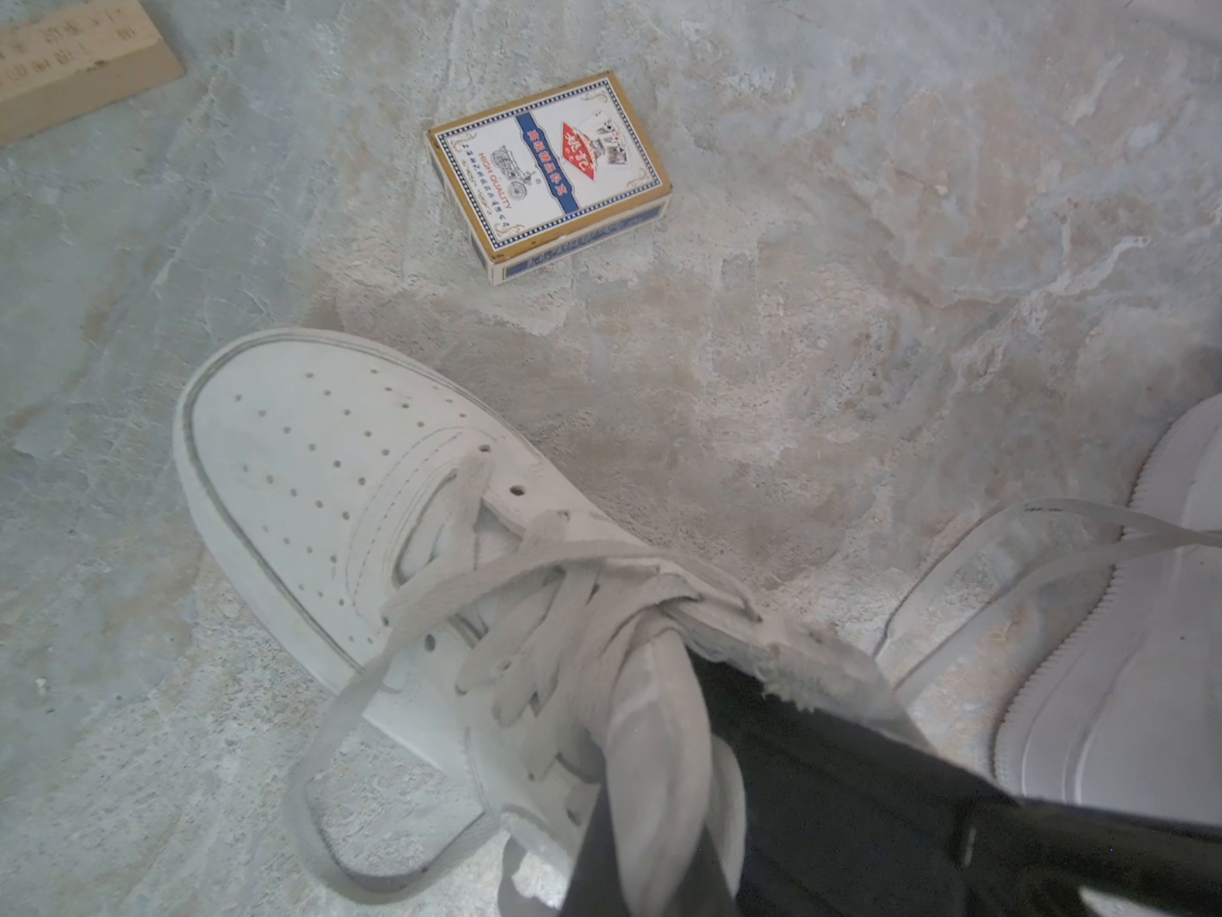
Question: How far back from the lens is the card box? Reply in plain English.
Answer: Looking through the camera, the card box is about 21.5 centimeters away.

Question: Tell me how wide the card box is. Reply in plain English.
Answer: The card box has a width of 8.5 centimeters.

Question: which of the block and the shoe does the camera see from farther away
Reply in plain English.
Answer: Between the block and the shoe, the one lying at greater depth is the block.

